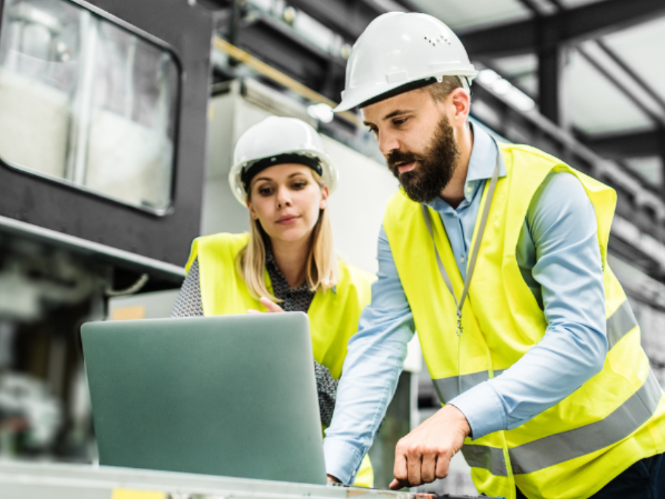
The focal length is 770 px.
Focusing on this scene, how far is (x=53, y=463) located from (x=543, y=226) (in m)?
0.98

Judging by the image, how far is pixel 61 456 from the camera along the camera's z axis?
3.48m

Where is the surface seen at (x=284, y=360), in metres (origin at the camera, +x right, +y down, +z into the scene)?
(-0.06, 0.14, 0.99)

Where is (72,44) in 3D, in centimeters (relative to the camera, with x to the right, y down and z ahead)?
(-70, -55, 209)

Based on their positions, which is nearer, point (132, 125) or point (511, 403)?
point (511, 403)

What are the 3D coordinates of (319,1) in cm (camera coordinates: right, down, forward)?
(-7, -148, 458)

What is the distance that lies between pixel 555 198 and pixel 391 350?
1.45 feet

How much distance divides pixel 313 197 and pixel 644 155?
726 cm

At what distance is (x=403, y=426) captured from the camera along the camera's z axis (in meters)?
2.69

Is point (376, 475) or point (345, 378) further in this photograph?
point (376, 475)

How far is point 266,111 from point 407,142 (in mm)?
1414

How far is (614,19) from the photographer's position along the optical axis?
17.6 feet

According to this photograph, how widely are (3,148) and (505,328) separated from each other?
1.27 metres

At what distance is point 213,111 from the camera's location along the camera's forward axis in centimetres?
277

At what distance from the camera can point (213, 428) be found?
1.04 m

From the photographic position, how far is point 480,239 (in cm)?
143

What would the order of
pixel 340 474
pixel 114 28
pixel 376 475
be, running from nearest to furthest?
pixel 340 474
pixel 114 28
pixel 376 475

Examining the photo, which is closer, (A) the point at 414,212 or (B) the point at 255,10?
(A) the point at 414,212

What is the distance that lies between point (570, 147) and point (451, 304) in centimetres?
502

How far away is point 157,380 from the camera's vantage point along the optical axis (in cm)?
108

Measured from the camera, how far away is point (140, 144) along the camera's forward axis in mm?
2273

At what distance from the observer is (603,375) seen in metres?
1.36

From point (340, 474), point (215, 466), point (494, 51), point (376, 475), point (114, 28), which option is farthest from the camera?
point (494, 51)
